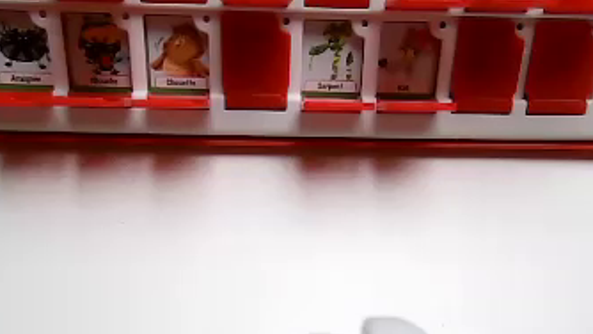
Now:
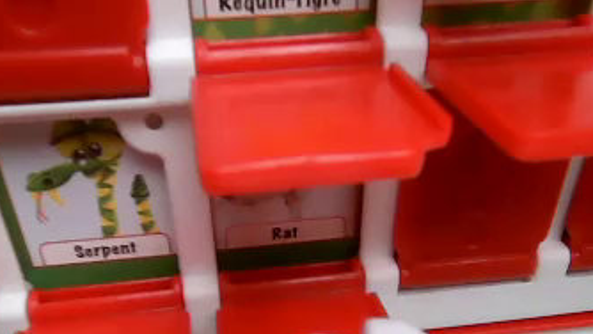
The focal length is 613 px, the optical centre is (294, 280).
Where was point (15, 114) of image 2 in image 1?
[321, 12]
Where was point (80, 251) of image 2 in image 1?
[320, 85]
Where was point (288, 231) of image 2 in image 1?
[404, 87]
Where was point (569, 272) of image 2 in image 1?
[526, 113]
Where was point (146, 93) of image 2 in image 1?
[367, 7]
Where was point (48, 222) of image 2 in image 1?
[312, 70]
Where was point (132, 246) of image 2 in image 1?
[340, 85]
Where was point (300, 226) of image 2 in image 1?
[410, 84]
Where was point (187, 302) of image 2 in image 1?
[363, 105]
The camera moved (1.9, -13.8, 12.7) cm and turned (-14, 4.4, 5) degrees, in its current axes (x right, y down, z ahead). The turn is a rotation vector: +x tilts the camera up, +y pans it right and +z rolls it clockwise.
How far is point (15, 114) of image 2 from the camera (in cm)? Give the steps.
Match in image 1: (321, 12)
Lens distortion: small
Corrected for the turn = (321, 12) rotated by (14, -4.4, -5) degrees = (240, -192)
Parallax in y = -192 - 114 = -306 px
Pixels from centre = -192 - 280 = -472 px
Depth = (focal length * move down - pixels from centre * move ahead) / parallax = (613 * (-13.8) - (-472) * 12.7) / (-306) = (-8459.4 - (-5994.4)) / (-306) = -2465 / (-306) = 8.1 cm
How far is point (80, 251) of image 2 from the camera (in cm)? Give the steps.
Match in image 1: (320, 85)
Lens distortion: small
Corrected for the turn = (320, 85) rotated by (14, -4.4, -5) degrees = (247, -98)
Parallax in y = -98 - 251 = -349 px
Pixels from centre = -98 - 280 = -378 px
Depth = (focal length * move down - pixels from centre * move ahead) / parallax = (613 * (-13.8) - (-378) * 12.7) / (-349) = (-8459.4 - (-4800.6)) / (-349) = -3658.8 / (-349) = 10.5 cm
